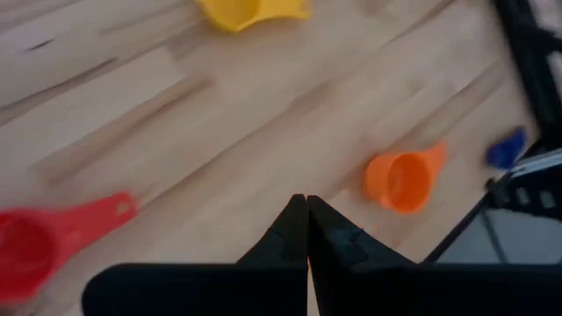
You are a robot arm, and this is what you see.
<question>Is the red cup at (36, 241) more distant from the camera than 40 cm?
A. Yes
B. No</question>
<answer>B. No</answer>
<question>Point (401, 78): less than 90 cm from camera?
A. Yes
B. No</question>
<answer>A. Yes</answer>
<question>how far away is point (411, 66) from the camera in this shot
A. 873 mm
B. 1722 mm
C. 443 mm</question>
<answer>C. 443 mm</answer>
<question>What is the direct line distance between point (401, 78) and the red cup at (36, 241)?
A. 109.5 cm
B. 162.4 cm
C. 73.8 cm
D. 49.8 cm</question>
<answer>D. 49.8 cm</answer>
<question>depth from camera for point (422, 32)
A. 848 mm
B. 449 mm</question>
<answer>B. 449 mm</answer>
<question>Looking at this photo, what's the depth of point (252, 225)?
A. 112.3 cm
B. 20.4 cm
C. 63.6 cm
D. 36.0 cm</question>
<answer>D. 36.0 cm</answer>
